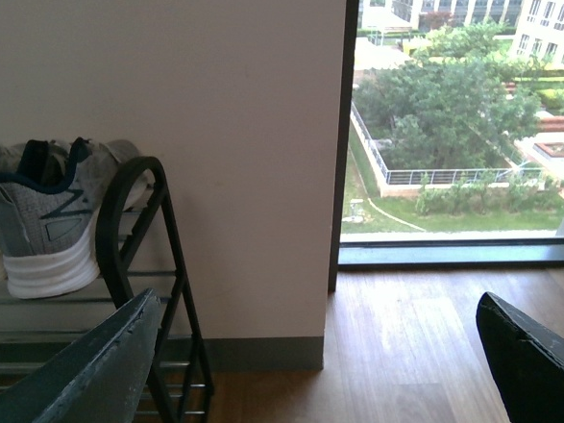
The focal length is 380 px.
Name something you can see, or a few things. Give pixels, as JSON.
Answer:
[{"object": "window", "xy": [460, 107]}]

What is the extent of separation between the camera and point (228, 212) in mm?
602

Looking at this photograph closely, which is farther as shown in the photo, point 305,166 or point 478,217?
point 478,217

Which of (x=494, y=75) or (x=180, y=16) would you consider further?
(x=494, y=75)

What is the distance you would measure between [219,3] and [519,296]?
1.039 metres

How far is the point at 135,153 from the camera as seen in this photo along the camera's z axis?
1.721 feet

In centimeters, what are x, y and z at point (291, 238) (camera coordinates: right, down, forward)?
(1.6, 4.6, 64.4)

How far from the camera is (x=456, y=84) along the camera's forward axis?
88.2cm

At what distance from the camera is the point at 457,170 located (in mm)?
1025

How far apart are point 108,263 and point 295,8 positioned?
0.350 metres

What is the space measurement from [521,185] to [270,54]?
912 millimetres

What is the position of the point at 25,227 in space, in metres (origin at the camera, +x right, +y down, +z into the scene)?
(-0.226, 0.014, 0.337)

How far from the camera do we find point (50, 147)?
406mm

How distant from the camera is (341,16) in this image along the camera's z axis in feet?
1.501

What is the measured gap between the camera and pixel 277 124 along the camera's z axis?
0.527 metres

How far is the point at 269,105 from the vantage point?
511mm

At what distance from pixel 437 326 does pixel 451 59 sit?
63.8 centimetres

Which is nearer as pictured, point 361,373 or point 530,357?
point 530,357
